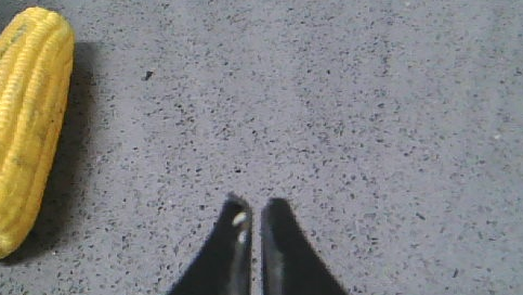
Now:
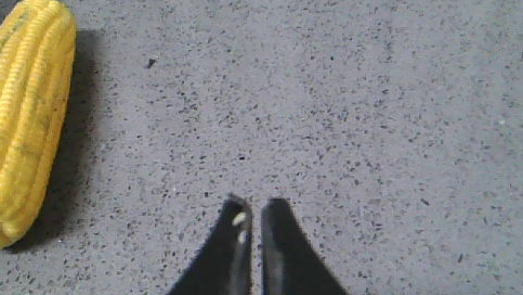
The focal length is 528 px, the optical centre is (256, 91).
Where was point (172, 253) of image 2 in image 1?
[167, 266]
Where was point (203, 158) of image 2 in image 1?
[199, 171]
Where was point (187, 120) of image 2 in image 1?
[184, 133]
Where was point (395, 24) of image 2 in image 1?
[391, 38]
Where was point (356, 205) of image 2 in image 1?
[352, 219]
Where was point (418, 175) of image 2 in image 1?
[413, 189]
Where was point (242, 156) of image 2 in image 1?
[238, 169]
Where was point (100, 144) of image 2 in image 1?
[96, 156]
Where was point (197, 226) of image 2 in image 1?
[192, 239]
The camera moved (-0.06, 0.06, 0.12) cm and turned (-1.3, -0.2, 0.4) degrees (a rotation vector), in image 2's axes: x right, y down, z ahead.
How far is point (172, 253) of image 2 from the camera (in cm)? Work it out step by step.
Same point in image 1: (167, 266)
Lens distortion: small
With the camera's turn undone = (167, 266) rotated by (1.3, 0.2, -0.4) degrees = (171, 253)
Parallax in x = 171 − 172 = -1 px, too small to triangulate
Depth ≈ 24.1 cm
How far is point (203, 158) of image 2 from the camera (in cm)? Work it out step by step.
Same point in image 1: (199, 171)
Lens distortion: small
With the camera's turn undone = (199, 171) rotated by (1.3, 0.2, -0.4) degrees = (202, 159)
Parallax in x = 202 − 203 = -1 px, too small to triangulate
Depth ≈ 27.5 cm
